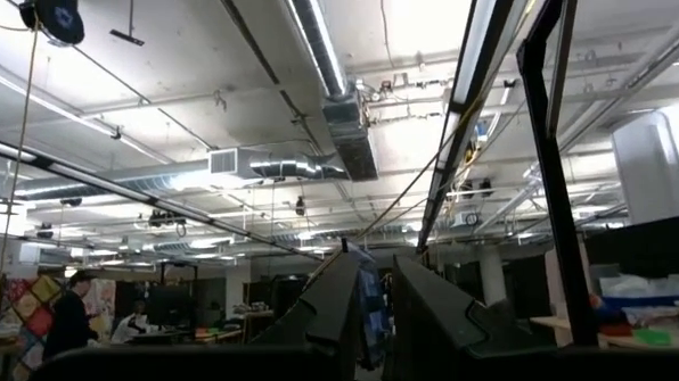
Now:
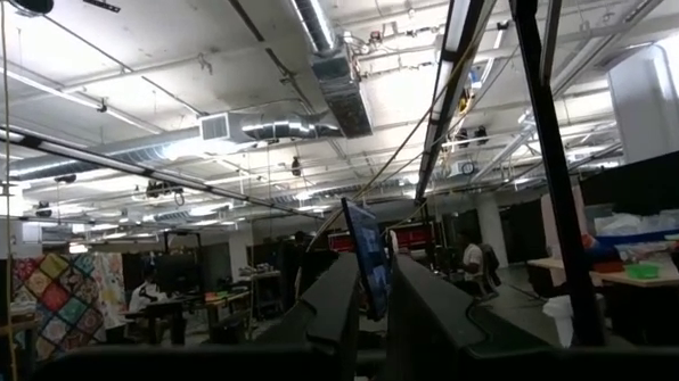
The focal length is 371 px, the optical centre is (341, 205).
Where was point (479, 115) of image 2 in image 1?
[484, 167]
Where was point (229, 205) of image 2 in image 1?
[230, 240]
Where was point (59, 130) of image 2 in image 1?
[72, 153]
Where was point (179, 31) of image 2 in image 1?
[198, 68]
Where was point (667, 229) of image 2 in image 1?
[675, 294]
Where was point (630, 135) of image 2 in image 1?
[635, 197]
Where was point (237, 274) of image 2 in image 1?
[231, 311]
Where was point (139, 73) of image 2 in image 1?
[156, 105]
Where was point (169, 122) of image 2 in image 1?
[179, 153]
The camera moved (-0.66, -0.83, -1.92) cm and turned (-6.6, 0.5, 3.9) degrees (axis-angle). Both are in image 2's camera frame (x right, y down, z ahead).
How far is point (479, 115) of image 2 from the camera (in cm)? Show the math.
Same point in image 1: (484, 167)
Lens distortion: small
Without the rotation = (484, 167) rotated by (6.6, -0.5, -3.9) degrees = (479, 114)
Parallax in y = 114 - 115 = -1 px, too small to triangulate
Estimated depth: about 473.7 cm
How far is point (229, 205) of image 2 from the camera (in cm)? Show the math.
Same point in image 1: (230, 240)
Lens distortion: small
Without the rotation = (230, 240) rotated by (6.6, -0.5, -3.9) degrees = (228, 205)
Parallax in x = 228 - 229 = -1 px, too small to triangulate
Estimated depth: about 556.5 cm
